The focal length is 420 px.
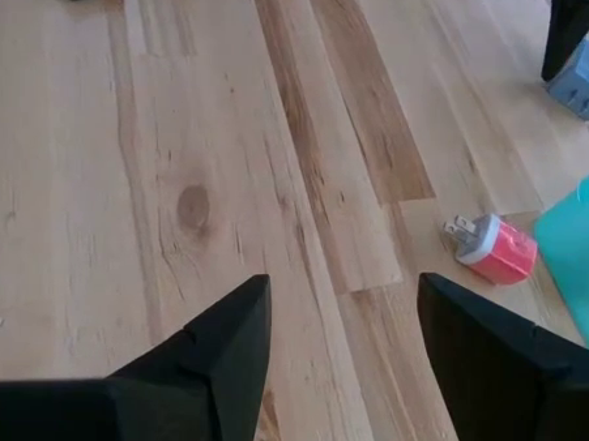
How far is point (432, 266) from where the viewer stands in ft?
0.82

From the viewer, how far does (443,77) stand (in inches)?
12.76

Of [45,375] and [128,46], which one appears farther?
[128,46]

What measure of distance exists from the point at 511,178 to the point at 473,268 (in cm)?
9.3

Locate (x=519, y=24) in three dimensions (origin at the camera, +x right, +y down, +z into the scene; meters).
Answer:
(0.212, -0.186, 0.385)

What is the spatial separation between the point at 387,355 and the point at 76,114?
212 mm

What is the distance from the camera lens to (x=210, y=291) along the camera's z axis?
0.695ft

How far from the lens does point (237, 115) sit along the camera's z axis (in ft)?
0.85

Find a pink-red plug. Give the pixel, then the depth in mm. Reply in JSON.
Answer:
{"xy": [496, 248], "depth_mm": 233}

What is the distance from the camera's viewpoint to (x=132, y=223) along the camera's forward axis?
0.709 feet

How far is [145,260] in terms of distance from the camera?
210mm

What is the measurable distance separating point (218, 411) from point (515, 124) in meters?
0.34

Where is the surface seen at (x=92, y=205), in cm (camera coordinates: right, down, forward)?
(-10.1, -0.8, 21.5)

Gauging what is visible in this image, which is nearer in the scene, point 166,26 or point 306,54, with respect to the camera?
point 166,26

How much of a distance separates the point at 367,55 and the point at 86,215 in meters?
0.22

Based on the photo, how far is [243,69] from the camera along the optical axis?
275 millimetres

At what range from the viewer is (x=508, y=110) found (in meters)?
0.33

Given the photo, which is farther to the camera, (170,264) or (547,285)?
(547,285)
